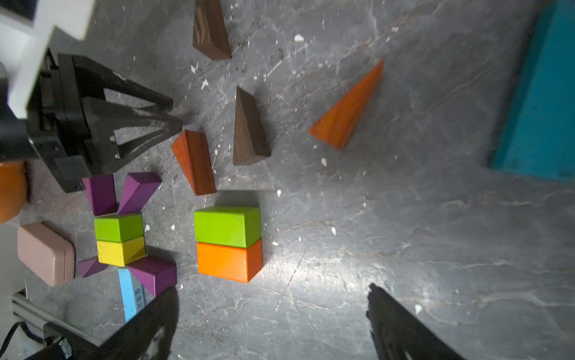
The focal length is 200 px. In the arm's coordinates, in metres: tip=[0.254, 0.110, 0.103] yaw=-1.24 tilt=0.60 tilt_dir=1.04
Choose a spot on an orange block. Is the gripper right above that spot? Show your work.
Orange block: at (230, 263)
Spot straight below the gripper: (321, 238)
Offset right in the image ≈ -0.078 m
Offset up in the image ≈ -0.023 m
Image right, in the arm's axes = (cos(yaw), sin(yaw)) = (cos(-1.24), sin(-1.24)) = (0.325, -0.946)
Image up, in the arm's axes = (-sin(yaw), cos(yaw)) = (0.946, 0.325)
Move = offset right × image right + offset up × image up = -0.078 × (0.325, -0.946) + (-0.023) × (0.946, 0.325) = (-0.047, 0.066) m
New position = tip + move = (0.254, 0.110) + (-0.047, 0.066) = (0.207, 0.176) m
Length of the move = √((-0.047)² + 0.066²) = 0.081 m
Lined up (within 0.02 m)? 0.081 ≥ 0.02, so no
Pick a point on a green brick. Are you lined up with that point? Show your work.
Green brick: at (226, 225)
Spot straight below the gripper: (321, 238)
Offset right in the image ≈ -0.082 m
Offset up in the image ≈ 0.009 m
Image right, in the arm's axes = (cos(yaw), sin(yaw)) = (cos(-1.24), sin(-1.24)) = (0.325, -0.946)
Image up, in the arm's axes = (-sin(yaw), cos(yaw)) = (0.946, 0.325)
Move = offset right × image right + offset up × image up = -0.082 × (0.325, -0.946) + 0.009 × (0.946, 0.325) = (-0.018, 0.080) m
New position = tip + move = (0.254, 0.110) + (-0.018, 0.080) = (0.236, 0.190) m
Length of the move = √((-0.018)² + 0.080²) = 0.082 m
Lined up (within 0.02 m)? 0.082 ≥ 0.02, so no
